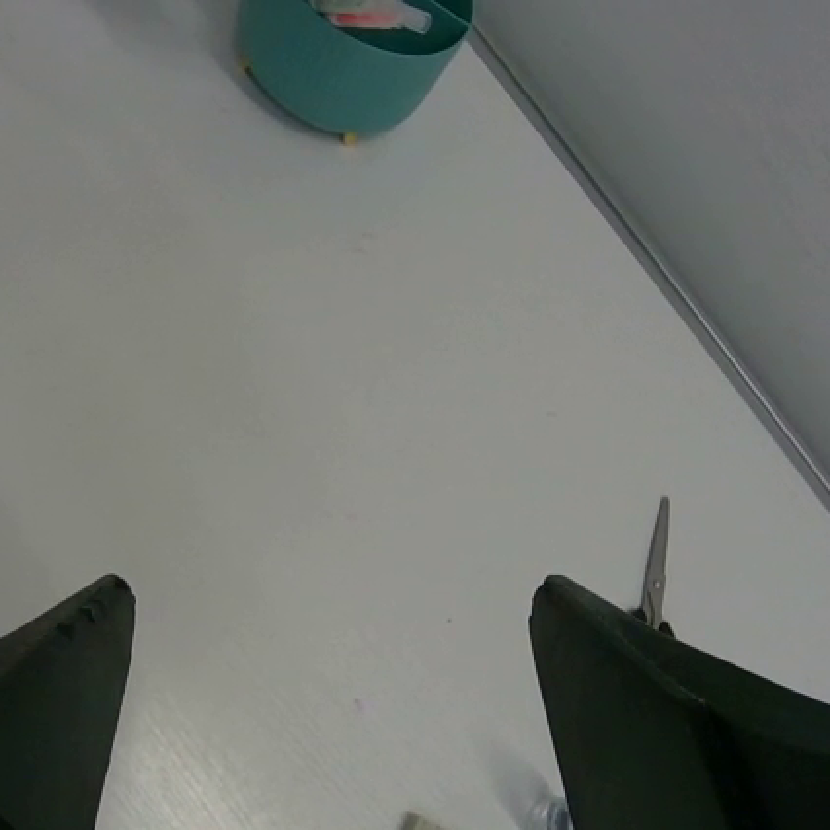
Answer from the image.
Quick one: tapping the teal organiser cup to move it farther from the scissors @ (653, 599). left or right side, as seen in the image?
right
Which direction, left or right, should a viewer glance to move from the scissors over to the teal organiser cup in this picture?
left
